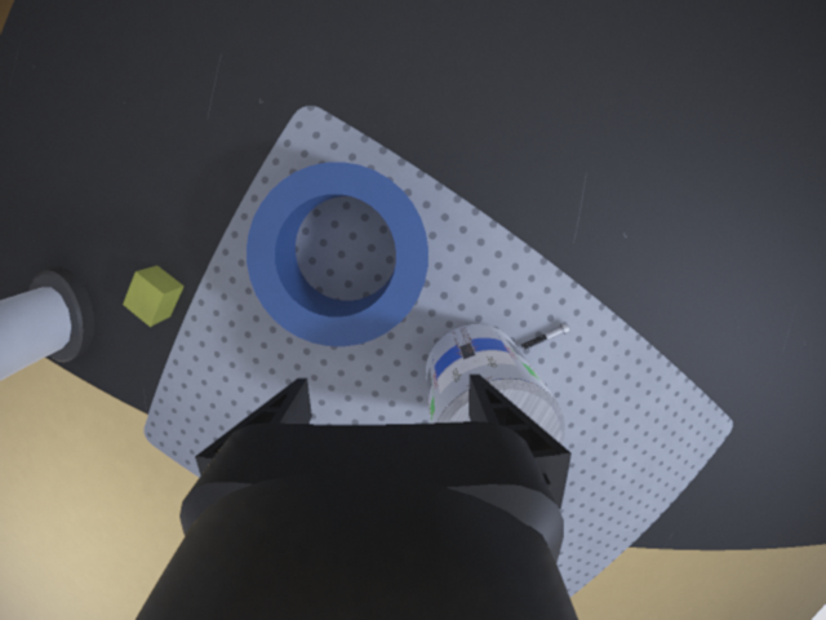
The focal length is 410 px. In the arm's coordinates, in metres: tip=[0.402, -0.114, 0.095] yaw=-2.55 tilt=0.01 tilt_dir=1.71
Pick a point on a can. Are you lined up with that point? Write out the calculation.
Can: pixel (497, 367)
Where the gripper would land: (398, 311)
Gap right in the image ≈ 0.056 m
Gap up in the image ≈ -0.010 m
Image right, in the arm's axes = (cos(yaw), sin(yaw)) = (cos(-2.55), sin(-2.55)) = (-0.830, -0.558)
Image up, in the arm's axes = (-sin(yaw), cos(yaw)) = (0.558, -0.830)
Move = gap right × image right + gap up × image up = 0.056 × (-0.830, -0.558) + (-0.010) × (0.558, -0.830) = (-0.052, -0.023) m
New position = tip + move = (0.402, -0.114) + (-0.052, -0.023) = (0.350, -0.137) m
Distance to move = √((-0.052)² + (-0.023)²) = 0.057 m
Lined up (within 0.02 m)? 0.057 ≥ 0.02, so no
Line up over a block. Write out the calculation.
Block: pixel (152, 295)
Where the gripper would land: (398, 311)
Gap right in the image ≈ -0.184 m
Gap up in the image ≈ 0.025 m
Image right, in the arm's axes = (cos(yaw), sin(yaw)) = (cos(-2.55), sin(-2.55)) = (-0.830, -0.558)
Image up, in the arm's axes = (-sin(yaw), cos(yaw)) = (0.558, -0.830)
Move = gap right × image right + gap up × image up = -0.184 × (-0.830, -0.558) + 0.025 × (0.558, -0.830) = (0.167, 0.082) m
New position = tip + move = (0.402, -0.114) + (0.167, 0.082) = (0.569, -0.032) m
Distance to move = √(0.167² + 0.082²) = 0.186 m
Lined up already (within 0.02 m)? 0.186 ≥ 0.02, so no
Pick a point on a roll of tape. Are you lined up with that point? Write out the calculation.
Roll of tape: pixel (285, 273)
Where the gripper would land: (398, 311)
Gap right in the image ≈ -0.072 m
Gap up in the image ≈ 0.036 m
Image right, in the arm's axes = (cos(yaw), sin(yaw)) = (cos(-2.55), sin(-2.55)) = (-0.830, -0.558)
Image up, in the arm's axes = (-sin(yaw), cos(yaw)) = (0.558, -0.830)
Move = gap right × image right + gap up × image up = -0.072 × (-0.830, -0.558) + 0.036 × (0.558, -0.830) = (0.080, 0.010) m
New position = tip + move = (0.402, -0.114) + (0.080, 0.010) = (0.482, -0.104) m
Distance to move = √(0.080² + 0.010²) = 0.081 m
Lined up (within 0.02 m)? 0.081 ≥ 0.02, so no
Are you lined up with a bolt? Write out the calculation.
Bolt: pixel (546, 336)
Where the gripper would land: (398, 311)
Gap right in the image ≈ 0.112 m
Gap up in the image ≈ -0.020 m
Image right, in the arm's axes = (cos(yaw), sin(yaw)) = (cos(-2.55), sin(-2.55)) = (-0.830, -0.558)
Image up, in the arm's axes = (-sin(yaw), cos(yaw)) = (0.558, -0.830)
Move = gap right × image right + gap up × image up = 0.112 × (-0.830, -0.558) + (-0.020) × (0.558, -0.830) = (-0.104, -0.046) m
New position = tip + move = (0.402, -0.114) + (-0.104, -0.046) = (0.298, -0.160) m
Distance to move = √((-0.104)² + (-0.046)²) = 0.114 m
Lined up (within 0.02 m)? 0.114 ≥ 0.02, so no
